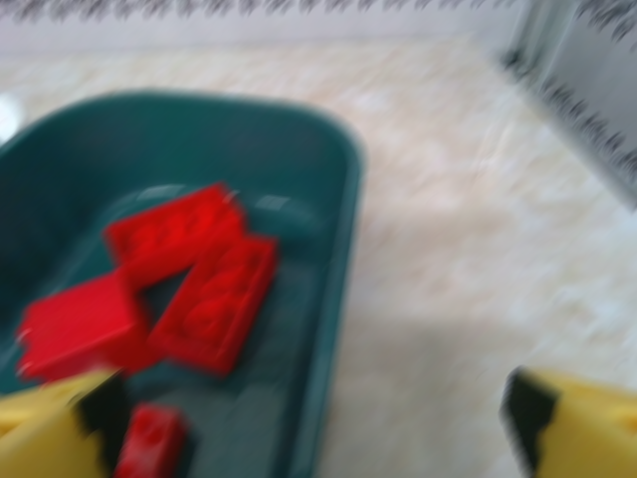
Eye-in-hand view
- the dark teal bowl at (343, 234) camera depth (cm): 14.2
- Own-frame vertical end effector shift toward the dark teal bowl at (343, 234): up
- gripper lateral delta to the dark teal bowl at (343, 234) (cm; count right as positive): 0.9
